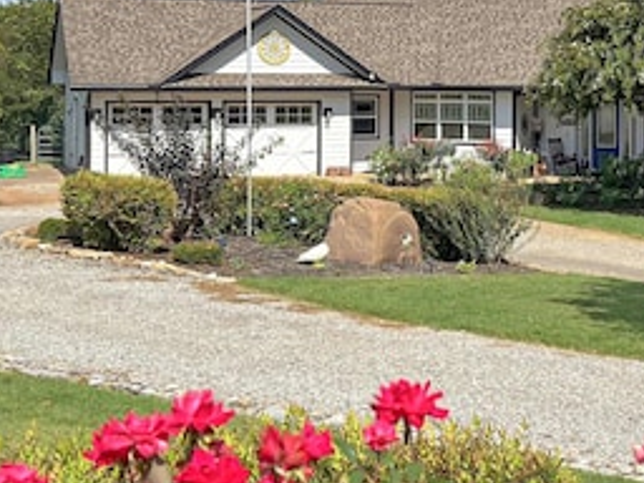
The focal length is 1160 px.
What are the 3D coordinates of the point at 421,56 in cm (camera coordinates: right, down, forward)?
(301, -560, 3485)

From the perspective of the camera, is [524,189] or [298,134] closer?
[524,189]

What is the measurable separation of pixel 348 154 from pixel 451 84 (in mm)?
3671

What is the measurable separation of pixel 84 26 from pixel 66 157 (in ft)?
21.5

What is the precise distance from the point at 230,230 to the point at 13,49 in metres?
31.4

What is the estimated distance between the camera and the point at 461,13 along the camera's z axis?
37216 millimetres

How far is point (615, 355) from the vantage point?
10.8 meters

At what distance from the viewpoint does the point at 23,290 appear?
14.7 metres

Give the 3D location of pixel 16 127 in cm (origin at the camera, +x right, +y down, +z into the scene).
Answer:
(-1154, -437, 4544)

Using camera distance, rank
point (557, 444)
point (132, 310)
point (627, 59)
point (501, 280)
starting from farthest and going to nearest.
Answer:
point (627, 59) > point (501, 280) > point (132, 310) > point (557, 444)

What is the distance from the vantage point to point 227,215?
19159mm

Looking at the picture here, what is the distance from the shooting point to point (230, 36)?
3259cm

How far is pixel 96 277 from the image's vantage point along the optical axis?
15807 millimetres

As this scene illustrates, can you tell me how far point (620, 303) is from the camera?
13.9 m

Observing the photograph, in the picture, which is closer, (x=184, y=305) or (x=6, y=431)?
(x=6, y=431)

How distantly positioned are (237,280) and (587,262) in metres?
6.06

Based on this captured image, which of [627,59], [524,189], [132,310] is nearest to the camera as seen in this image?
[132,310]

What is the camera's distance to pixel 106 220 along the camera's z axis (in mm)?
17921

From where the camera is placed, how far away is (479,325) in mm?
12224

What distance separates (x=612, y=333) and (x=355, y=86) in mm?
21494

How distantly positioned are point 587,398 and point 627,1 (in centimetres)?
1803

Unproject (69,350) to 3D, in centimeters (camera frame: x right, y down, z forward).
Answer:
(-231, 101, 1099)

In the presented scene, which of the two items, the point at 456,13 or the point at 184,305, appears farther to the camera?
the point at 456,13
